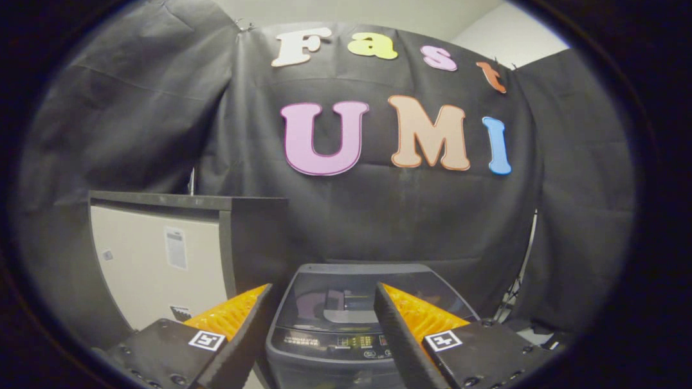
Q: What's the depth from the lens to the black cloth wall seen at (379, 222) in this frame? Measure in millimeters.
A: The black cloth wall seen at (379, 222) has a depth from the camera of 663 millimeters.
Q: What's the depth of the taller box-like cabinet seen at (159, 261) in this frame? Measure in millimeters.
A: The taller box-like cabinet seen at (159, 261) has a depth from the camera of 161 millimeters.
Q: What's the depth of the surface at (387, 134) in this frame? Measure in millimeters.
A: The surface at (387, 134) has a depth from the camera of 659 millimeters.
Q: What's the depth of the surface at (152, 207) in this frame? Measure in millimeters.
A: The surface at (152, 207) has a depth from the camera of 175 millimeters.
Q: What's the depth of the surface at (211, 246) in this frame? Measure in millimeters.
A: The surface at (211, 246) has a depth from the camera of 180 millimeters.
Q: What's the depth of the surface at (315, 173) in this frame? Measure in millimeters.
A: The surface at (315, 173) has a depth from the camera of 667 millimeters.
